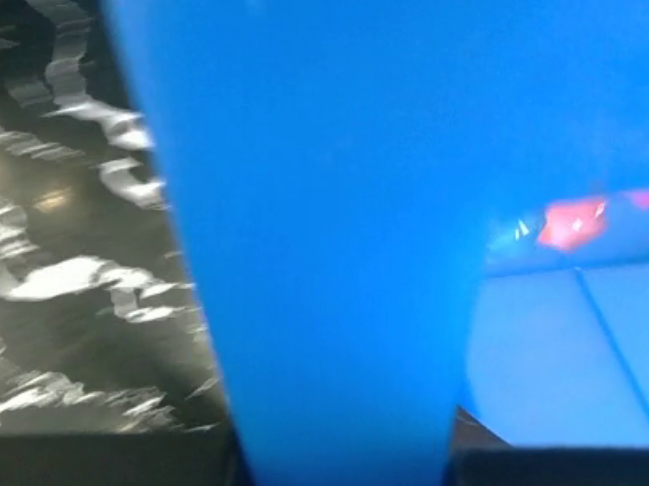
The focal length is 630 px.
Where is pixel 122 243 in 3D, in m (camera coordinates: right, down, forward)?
(-0.077, 0.000, 0.246)

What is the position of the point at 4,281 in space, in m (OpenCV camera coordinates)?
(-0.113, 0.014, 0.230)

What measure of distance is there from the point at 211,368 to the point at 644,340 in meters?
0.197

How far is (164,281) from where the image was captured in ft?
0.867

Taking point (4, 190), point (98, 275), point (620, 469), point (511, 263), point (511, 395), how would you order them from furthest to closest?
point (98, 275), point (4, 190), point (511, 263), point (511, 395), point (620, 469)

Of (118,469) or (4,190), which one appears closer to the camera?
(118,469)

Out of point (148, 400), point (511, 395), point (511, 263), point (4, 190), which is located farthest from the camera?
point (148, 400)

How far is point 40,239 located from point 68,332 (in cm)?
4.3

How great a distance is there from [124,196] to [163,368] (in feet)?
0.290

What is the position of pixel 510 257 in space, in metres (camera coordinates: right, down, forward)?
(0.055, 0.004, 0.181)

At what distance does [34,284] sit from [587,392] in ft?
0.632

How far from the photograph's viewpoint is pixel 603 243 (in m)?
0.182

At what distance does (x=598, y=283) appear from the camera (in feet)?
0.603

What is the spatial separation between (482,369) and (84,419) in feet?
0.621

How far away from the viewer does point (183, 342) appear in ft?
0.936

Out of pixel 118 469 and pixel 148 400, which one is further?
pixel 148 400

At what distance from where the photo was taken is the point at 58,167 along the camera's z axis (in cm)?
22.0

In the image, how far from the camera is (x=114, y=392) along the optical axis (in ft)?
0.915

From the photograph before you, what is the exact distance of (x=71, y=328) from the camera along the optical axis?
253 mm

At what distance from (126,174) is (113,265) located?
38mm

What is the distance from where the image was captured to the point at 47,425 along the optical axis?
27.0 centimetres

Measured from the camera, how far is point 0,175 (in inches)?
8.37
